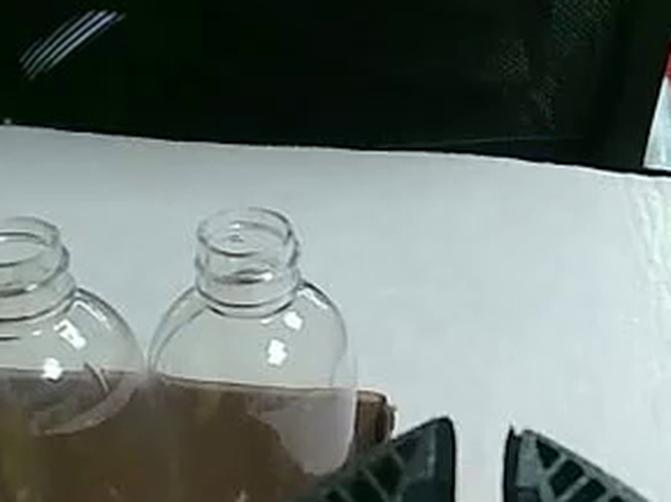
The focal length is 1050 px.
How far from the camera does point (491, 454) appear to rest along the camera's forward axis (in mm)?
368

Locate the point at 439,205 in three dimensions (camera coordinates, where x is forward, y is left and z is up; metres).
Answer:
(0.523, -0.052, 0.023)

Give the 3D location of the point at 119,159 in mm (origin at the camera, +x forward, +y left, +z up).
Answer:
(568, 110, 47)

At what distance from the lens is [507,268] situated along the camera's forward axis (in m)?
0.474

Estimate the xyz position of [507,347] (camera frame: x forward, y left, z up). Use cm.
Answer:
(42.4, -7.0, -3.9)

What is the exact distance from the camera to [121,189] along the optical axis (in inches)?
21.33

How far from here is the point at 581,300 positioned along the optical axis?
17.78 inches

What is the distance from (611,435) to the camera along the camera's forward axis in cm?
37.7

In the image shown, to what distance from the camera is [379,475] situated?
0.124 metres

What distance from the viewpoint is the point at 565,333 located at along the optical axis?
431mm

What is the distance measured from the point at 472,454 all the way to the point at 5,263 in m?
0.190

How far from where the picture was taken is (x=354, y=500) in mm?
117

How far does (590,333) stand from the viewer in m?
0.431
